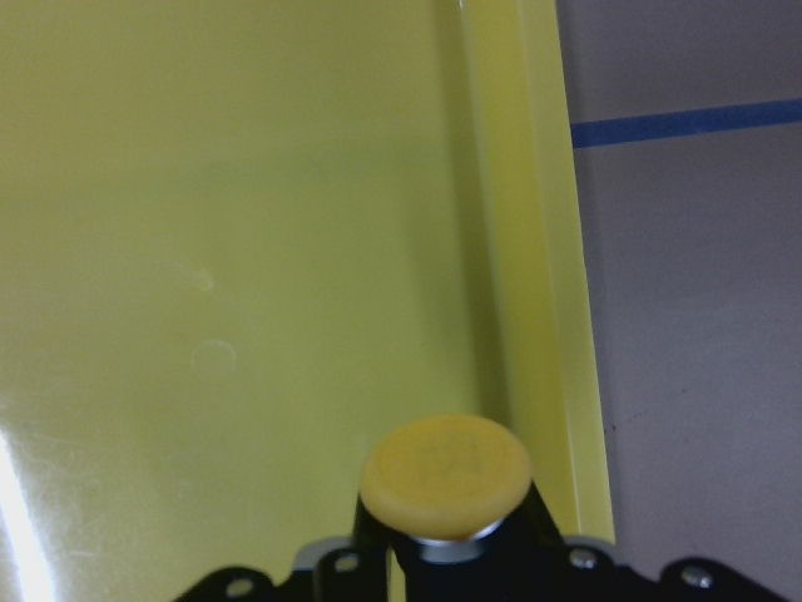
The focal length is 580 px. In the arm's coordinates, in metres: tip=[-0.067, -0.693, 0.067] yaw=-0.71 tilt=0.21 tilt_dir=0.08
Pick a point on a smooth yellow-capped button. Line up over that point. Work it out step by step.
Smooth yellow-capped button: pixel (446, 475)
Where the gripper would land: (446, 511)
Offset right in the image ≈ -0.004 m
Offset up in the image ≈ 0.016 m
Image right, in the arm's axes = (cos(yaw), sin(yaw)) = (cos(-0.71), sin(-0.71)) = (0.758, -0.652)
Image up, in the arm's axes = (-sin(yaw), cos(yaw)) = (0.652, 0.758)
Move = offset right × image right + offset up × image up = -0.004 × (0.758, -0.652) + 0.016 × (0.652, 0.758) = (0.007, 0.015) m
New position = tip + move = (-0.067, -0.693) + (0.007, 0.015) = (-0.060, -0.678) m
Length of the move = √(0.007² + 0.015²) = 0.017 m
Lined up before moving (within 0.02 m)? 0.017 < 0.02, so yes
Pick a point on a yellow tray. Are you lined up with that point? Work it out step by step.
Yellow tray: pixel (291, 238)
Where the gripper would land: (446, 511)
Offset right in the image ≈ -0.043 m
Offset up in the image ≈ 0.083 m
Image right, in the arm's axes = (cos(yaw), sin(yaw)) = (cos(-0.71), sin(-0.71)) = (0.758, -0.652)
Image up, in the arm's axes = (-sin(yaw), cos(yaw)) = (0.652, 0.758)
Move = offset right × image right + offset up × image up = -0.043 × (0.758, -0.652) + 0.083 × (0.652, 0.758) = (0.022, 0.091) m
New position = tip + move = (-0.067, -0.693) + (0.022, 0.091) = (-0.045, -0.602) m
Length of the move = √(0.022² + 0.091²) = 0.094 m
Lined up (within 0.02 m)? 0.094 ≥ 0.02, so no
